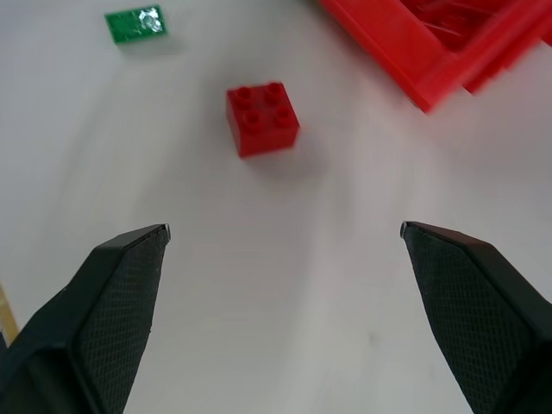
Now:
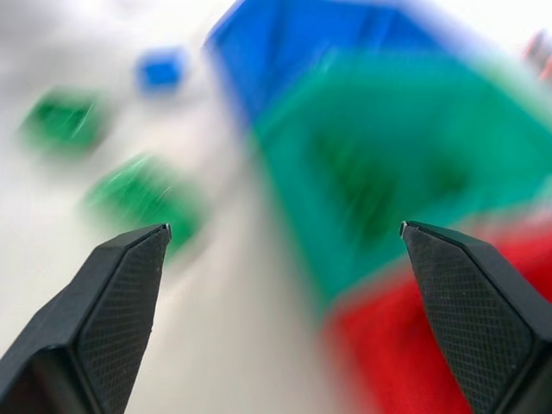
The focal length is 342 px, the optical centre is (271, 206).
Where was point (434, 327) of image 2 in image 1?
on the gripper
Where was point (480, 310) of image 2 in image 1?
on the gripper
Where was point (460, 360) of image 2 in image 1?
on the gripper
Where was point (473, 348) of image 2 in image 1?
on the gripper
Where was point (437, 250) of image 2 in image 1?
on the gripper
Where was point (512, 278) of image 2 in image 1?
on the gripper
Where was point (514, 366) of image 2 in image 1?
on the gripper
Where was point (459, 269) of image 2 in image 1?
on the gripper
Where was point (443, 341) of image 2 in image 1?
on the gripper
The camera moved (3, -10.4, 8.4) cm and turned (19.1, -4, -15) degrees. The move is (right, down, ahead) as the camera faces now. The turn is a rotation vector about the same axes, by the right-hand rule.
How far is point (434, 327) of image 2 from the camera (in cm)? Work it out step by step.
In image 1: it moves with the camera, so can't triangulate
Depth by eye ~ 8.4 cm
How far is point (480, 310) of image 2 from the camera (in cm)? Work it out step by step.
In image 1: it moves with the camera, so can't triangulate
Depth by eye ~ 6.7 cm
